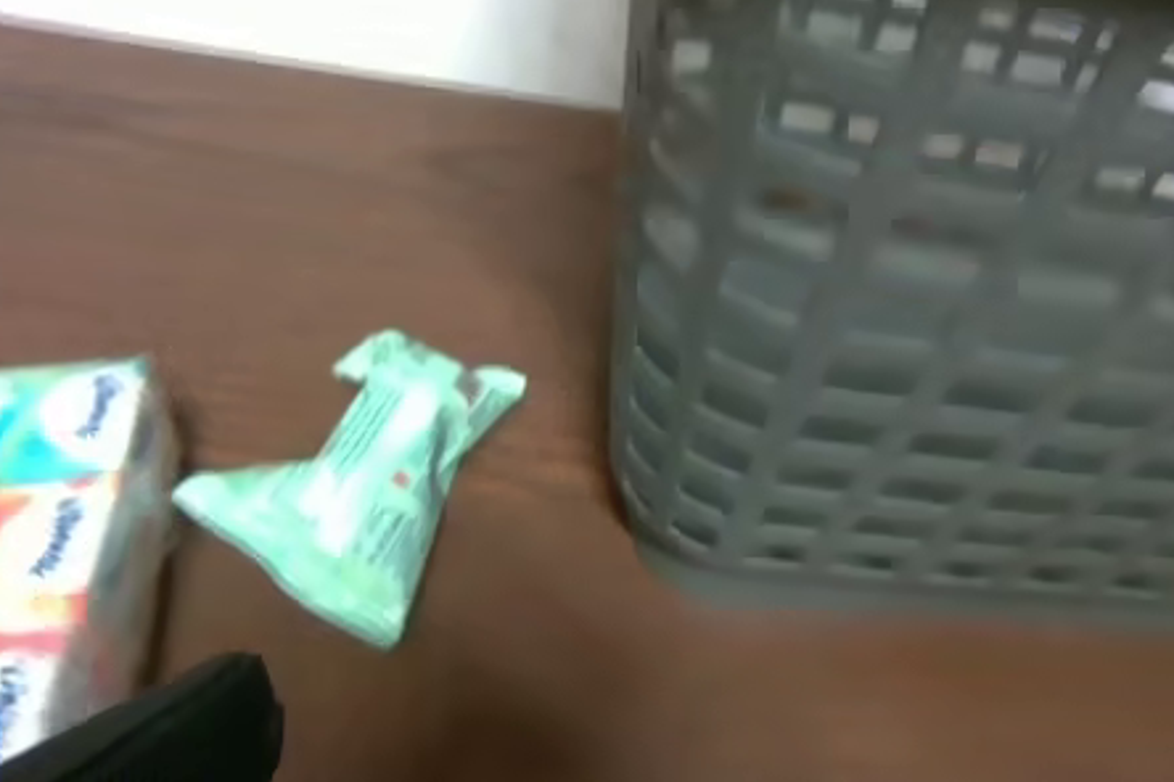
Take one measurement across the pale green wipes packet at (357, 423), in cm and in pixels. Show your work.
Real size ≈ 10.3 cm
Edge pixels: (278, 581), (402, 336)
Size in the image = √((402 - 278)² + (581 - 336)²) = 275 px
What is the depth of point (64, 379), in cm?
27.7
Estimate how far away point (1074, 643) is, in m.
0.361
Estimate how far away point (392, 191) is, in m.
0.486
